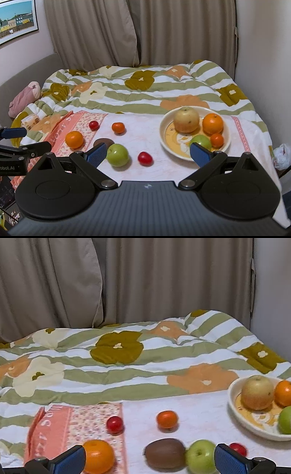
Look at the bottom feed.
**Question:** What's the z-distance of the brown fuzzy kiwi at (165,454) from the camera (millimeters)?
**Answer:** 300 millimeters from the camera.

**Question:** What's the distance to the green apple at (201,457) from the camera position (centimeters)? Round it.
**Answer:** Roughly 27 centimeters from the viewpoint.

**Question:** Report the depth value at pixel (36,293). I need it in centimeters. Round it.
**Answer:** Depth: 124 centimeters.

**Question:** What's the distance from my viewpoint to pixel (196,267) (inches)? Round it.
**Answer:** I'd say 53 inches.

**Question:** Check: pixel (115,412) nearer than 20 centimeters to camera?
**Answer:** No.

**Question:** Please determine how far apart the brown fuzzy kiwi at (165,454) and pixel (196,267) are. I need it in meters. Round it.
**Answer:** 1.32 meters or so.

